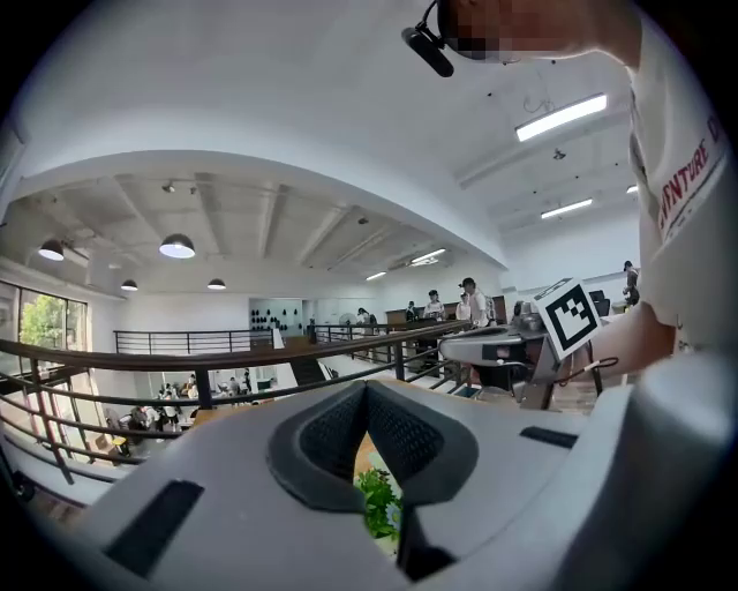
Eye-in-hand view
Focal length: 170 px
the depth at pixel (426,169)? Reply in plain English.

2.03 m from the camera.

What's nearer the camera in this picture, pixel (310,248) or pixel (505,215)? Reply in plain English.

I'd say pixel (505,215).

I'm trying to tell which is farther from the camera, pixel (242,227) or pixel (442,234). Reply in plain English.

The farther one is pixel (242,227).

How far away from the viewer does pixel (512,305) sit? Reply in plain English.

I'd estimate 4.05 m.

